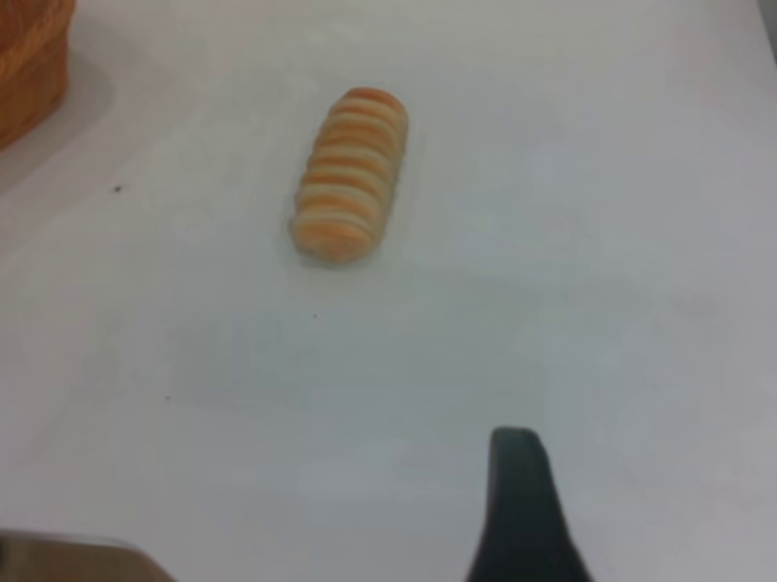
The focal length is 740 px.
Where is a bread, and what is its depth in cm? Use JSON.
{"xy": [350, 172], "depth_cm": 49.3}
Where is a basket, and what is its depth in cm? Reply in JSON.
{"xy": [30, 61], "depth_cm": 47.8}
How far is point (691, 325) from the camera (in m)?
0.48
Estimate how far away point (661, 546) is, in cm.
41.2
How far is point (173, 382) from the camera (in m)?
0.46
